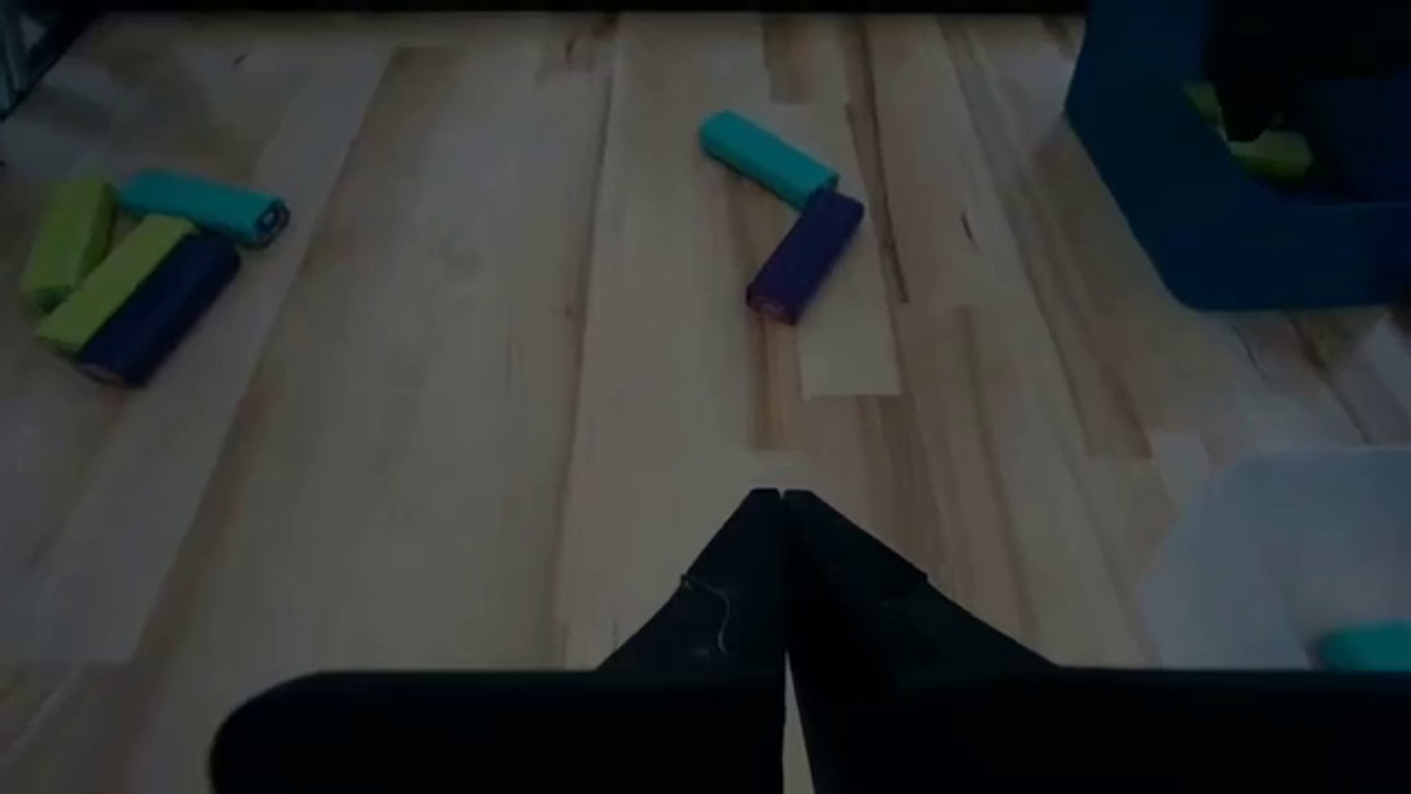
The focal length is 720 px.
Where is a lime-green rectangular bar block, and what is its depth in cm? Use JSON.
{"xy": [76, 223], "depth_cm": 32.5}
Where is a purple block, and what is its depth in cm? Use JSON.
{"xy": [801, 263], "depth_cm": 31.7}
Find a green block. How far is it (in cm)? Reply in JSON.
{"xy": [741, 144], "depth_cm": 36.3}
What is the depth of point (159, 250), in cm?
31.4
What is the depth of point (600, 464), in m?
0.274
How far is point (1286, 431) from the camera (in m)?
0.286
